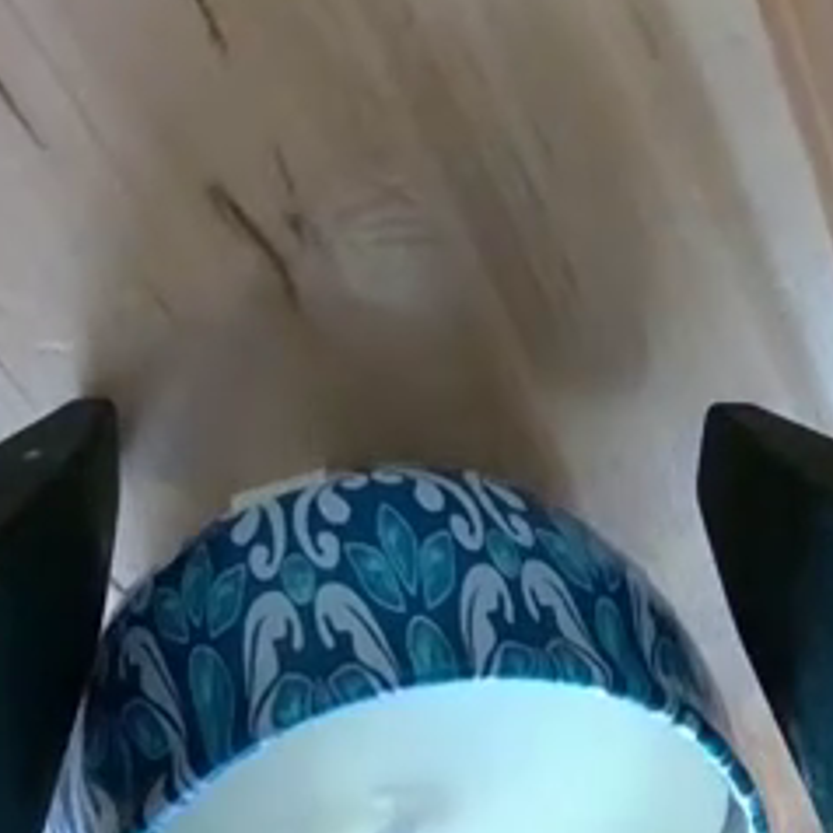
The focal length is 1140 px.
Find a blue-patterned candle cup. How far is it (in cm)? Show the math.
Pixel: (526, 736)
Endpoints: (92, 682), (701, 682)
Size in the image = 701 − 92 = 609 px
Actual size ≈ 4.9 cm
Distance from the camera = focal length × actual size / size in the image = 1140 × 4.9 / 609 = 9.2 cm
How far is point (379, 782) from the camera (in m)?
0.09
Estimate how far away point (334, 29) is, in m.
0.10
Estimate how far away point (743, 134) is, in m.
0.11
